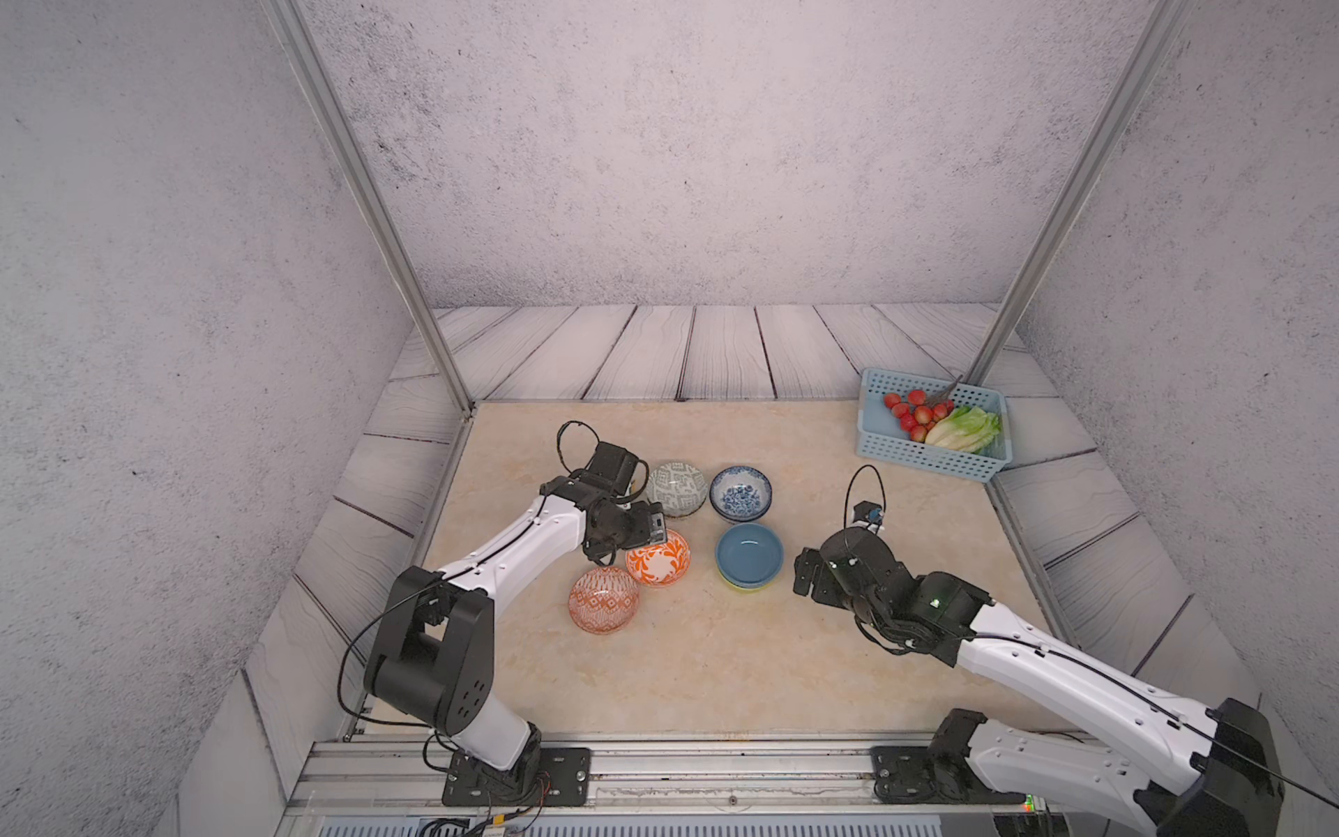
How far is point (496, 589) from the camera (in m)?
0.483
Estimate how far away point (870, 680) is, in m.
0.836
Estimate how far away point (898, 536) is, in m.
1.008
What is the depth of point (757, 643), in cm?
87.5
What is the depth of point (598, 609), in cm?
90.5
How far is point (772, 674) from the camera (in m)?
0.846
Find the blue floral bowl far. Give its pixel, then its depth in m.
(739, 494), 1.038 m
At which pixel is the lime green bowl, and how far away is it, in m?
(720, 573), 0.898 m
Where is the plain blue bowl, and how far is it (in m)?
(747, 555), 0.926 m
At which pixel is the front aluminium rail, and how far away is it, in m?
(700, 772), 0.761 m
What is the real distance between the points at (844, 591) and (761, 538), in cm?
30.9
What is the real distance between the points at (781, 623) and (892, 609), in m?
0.351
